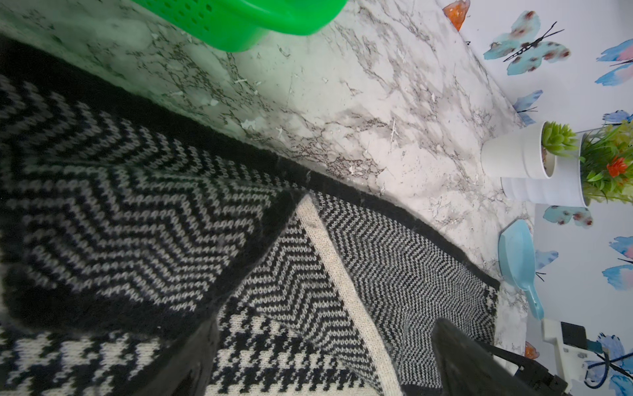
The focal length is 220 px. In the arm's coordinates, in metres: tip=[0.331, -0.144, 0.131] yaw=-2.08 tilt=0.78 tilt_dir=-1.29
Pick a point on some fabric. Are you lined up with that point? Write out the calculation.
Fabric: at (163, 226)
Going straight down, the gripper lands at: (255, 279)
Gap right in the picture: about -0.057 m
Gap up in the picture: about 0.038 m
Picture right, in the arm's axes = (cos(yaw), sin(yaw)) = (cos(-2.08), sin(-2.08)) = (-0.487, -0.873)
Picture up, in the arm's axes = (-sin(yaw), cos(yaw)) = (0.873, -0.487)
Move = gap right * picture right + gap up * picture up = -0.057 * (-0.487, -0.873) + 0.038 * (0.873, -0.487) = (0.061, 0.031) m
Target = tip + move = (0.331, -0.144) + (0.061, 0.031) = (0.392, -0.113) m
Length of the move = sqrt(0.061^2 + 0.031^2) = 0.068 m
Lined up (within 0.02 m)? 0.068 >= 0.02, so no
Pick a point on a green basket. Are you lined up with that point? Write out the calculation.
Green basket: at (229, 23)
Going straight down, the gripper lands at: (255, 279)
Gap right in the picture: about -0.026 m
Gap up in the picture: about 0.156 m
Picture right, in the arm's axes = (cos(yaw), sin(yaw)) = (cos(-2.08), sin(-2.08)) = (-0.487, -0.873)
Picture up, in the arm's axes = (-sin(yaw), cos(yaw)) = (0.873, -0.487)
Move = gap right * picture right + gap up * picture up = -0.026 * (-0.487, -0.873) + 0.156 * (0.873, -0.487) = (0.149, -0.053) m
Target = tip + move = (0.331, -0.144) + (0.149, -0.053) = (0.480, -0.197) m
Length of the move = sqrt(0.149^2 + (-0.053)^2) = 0.158 m
Lined up (within 0.02 m)? 0.158 >= 0.02, so no
